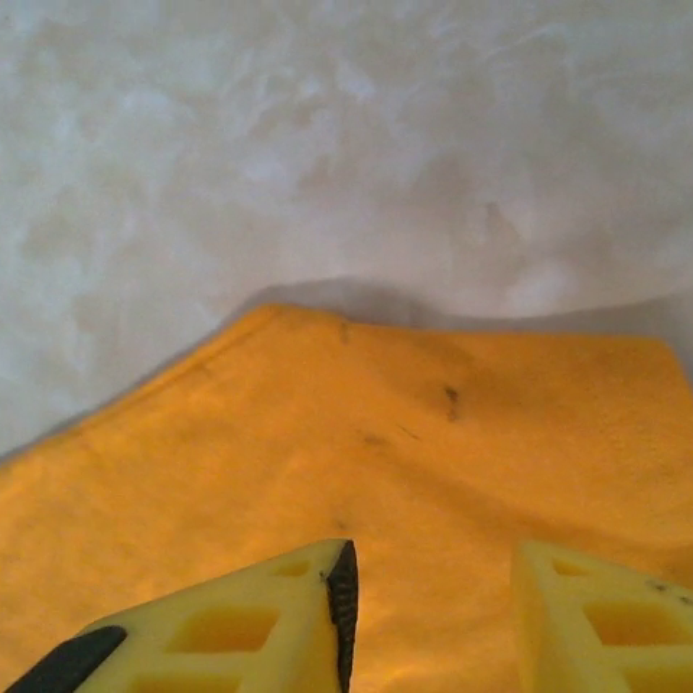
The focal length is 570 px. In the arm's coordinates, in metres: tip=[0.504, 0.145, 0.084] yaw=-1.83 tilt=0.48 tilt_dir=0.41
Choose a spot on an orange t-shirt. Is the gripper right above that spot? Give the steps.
Orange t-shirt: at (443, 462)
Where the gripper would land: (506, 457)
Gap right in the picture: about -0.018 m
Gap up in the picture: about -0.003 m
Picture right, in the arm's axes = (cos(yaw), sin(yaw)) = (cos(-1.83), sin(-1.83)) = (-0.256, -0.967)
Picture up, in the arm's axes = (-sin(yaw), cos(yaw)) = (0.967, -0.256)
Move = gap right * picture right + gap up * picture up = -0.018 * (-0.256, -0.967) + (-0.003) * (0.967, -0.256) = (0.002, 0.018) m
New position = tip + move = (0.504, 0.145) + (0.002, 0.018) = (0.506, 0.163) m
Distance to move = sqrt(0.002^2 + 0.018^2) = 0.018 m
Lined up (within 0.02 m)? 0.018 < 0.02, so yes
